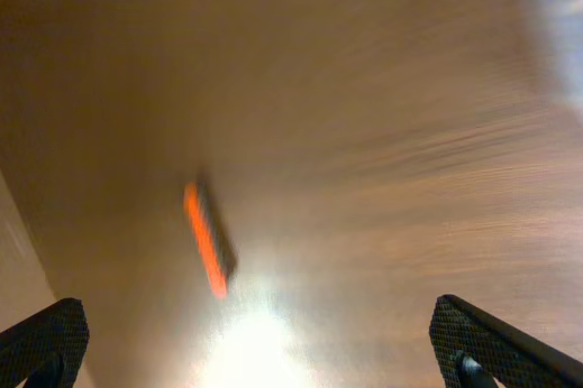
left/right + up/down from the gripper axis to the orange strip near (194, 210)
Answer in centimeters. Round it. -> 8 to the left; 13 down
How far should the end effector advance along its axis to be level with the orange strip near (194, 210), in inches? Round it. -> 11
